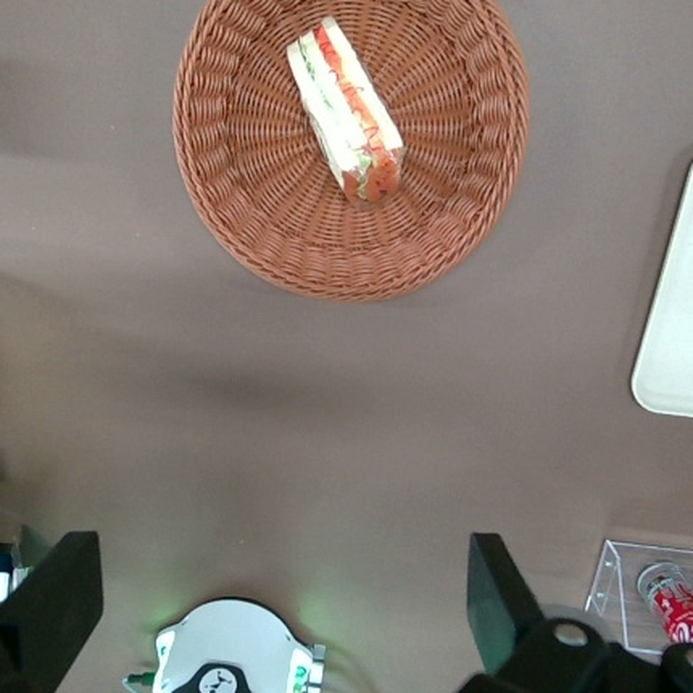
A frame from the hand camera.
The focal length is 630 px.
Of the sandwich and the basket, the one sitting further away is the basket.
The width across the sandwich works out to 5.5 cm.
